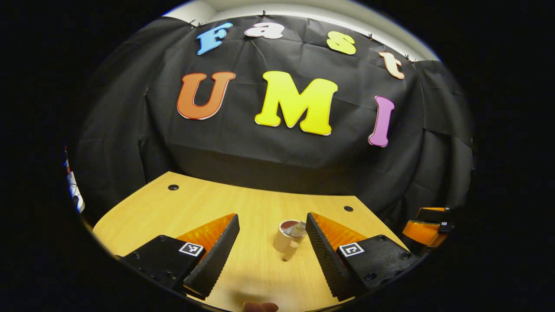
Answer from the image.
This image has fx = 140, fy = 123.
estimated depth of the point at (x=349, y=100): 53.6 cm
camera range to the wooden desktop seen at (x=190, y=208): 39.1 cm
camera-to-beige cup seen at (x=286, y=238) distance: 27.7 cm
depth of the point at (x=342, y=242): 7.0 cm
